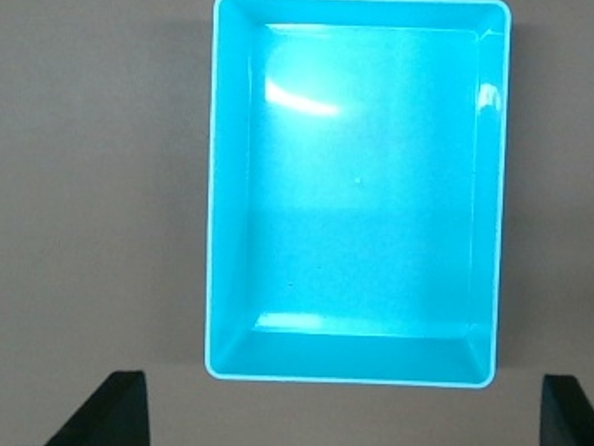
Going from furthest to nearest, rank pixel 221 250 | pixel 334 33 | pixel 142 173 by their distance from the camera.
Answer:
pixel 142 173
pixel 334 33
pixel 221 250

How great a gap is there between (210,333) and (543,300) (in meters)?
0.315

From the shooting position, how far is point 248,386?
2.247 ft

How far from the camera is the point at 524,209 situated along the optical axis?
0.626 meters

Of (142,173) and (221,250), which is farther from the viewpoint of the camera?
(142,173)

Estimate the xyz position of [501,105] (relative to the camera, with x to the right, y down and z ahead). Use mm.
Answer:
(170, -97, 532)

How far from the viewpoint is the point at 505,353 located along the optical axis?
0.647m

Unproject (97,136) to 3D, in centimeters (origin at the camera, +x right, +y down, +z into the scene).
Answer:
(-19.1, -8.5, 67.1)

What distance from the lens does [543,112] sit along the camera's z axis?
61.1cm

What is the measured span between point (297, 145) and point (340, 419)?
10.74 inches

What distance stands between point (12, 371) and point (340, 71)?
0.437 metres

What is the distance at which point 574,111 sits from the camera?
60.7 centimetres

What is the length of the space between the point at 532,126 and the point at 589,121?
55 mm

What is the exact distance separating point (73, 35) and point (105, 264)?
22.4cm

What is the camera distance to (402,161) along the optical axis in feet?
2.086

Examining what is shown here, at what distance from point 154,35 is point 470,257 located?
37.3cm

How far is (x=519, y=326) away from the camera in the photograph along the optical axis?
0.642m

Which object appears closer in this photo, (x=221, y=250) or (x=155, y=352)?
(x=221, y=250)

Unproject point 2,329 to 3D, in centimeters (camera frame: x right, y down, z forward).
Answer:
(-28.6, 10.2, 70.9)

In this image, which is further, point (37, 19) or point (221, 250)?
point (37, 19)

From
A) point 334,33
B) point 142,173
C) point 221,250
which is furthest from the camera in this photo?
point 142,173

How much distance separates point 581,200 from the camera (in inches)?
24.32

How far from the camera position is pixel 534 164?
0.619 metres
